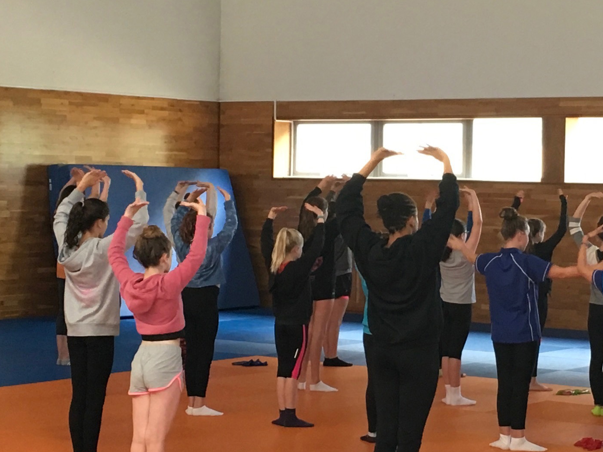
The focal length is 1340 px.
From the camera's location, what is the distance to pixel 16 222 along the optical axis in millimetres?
20294

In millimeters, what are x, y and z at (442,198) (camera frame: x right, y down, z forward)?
(795, -158, 7524)

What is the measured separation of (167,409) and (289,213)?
1439cm

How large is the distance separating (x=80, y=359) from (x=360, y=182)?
9.79 feet

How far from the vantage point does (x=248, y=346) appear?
17477 mm

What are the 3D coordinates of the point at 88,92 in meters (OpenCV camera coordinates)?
(-3.27, -2.06, 21.32)

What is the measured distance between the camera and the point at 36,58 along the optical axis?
67.5ft

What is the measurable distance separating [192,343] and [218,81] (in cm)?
1187

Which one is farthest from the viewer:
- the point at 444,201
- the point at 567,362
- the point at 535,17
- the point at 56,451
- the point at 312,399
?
the point at 535,17

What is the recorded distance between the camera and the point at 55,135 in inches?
820

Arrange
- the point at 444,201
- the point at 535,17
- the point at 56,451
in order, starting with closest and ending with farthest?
the point at 444,201 < the point at 56,451 < the point at 535,17

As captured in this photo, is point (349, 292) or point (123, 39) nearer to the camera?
point (349, 292)

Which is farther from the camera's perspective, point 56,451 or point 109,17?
point 109,17

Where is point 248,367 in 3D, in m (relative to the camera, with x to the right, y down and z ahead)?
(-0.60, 1.62, 15.38)

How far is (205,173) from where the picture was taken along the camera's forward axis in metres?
22.3

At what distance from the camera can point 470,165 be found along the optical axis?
20.9m

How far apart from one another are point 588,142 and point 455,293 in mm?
8639

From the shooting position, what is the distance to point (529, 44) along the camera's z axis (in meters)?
19.9

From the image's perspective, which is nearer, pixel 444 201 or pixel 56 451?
pixel 444 201

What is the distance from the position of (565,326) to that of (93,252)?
38.3 feet

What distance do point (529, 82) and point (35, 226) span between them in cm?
770

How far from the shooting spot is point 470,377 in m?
14.9

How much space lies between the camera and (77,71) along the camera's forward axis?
21.1m
